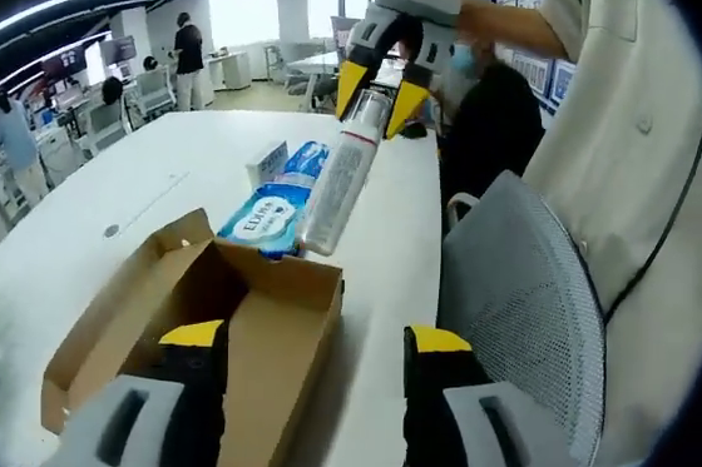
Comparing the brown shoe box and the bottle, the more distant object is the brown shoe box.
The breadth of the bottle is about 28 millimetres.
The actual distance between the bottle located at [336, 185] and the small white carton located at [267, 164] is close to 363 millimetres.
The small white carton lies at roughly 507 millimetres from the camera.
